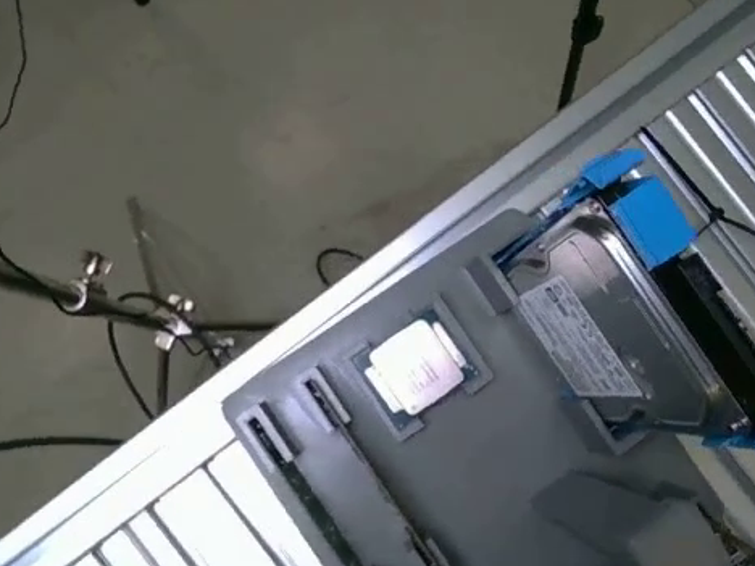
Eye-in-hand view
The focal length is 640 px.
Suppose a leash fixed at the camera lets a toy go as far as the hard drive at most. Could the toy get to the CPU? -> no
After a quarter turn clockwise of the image, which of the ram or the hard drive lies closer to the right edge? -> the hard drive
If the photo were rotated 180 degrees, which side of the ram would the hard drive be on, right or left? -> left
From the camera's view, does putting your hand on the left side of the hard drive and pushing move the hard drive toward the CPU? -> no
